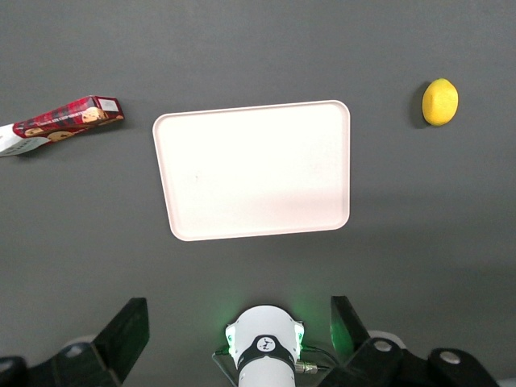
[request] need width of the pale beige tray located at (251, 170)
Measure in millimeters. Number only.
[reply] 259
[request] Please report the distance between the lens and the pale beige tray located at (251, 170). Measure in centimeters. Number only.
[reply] 62.3
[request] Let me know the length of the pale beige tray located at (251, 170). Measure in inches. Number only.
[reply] 14.8
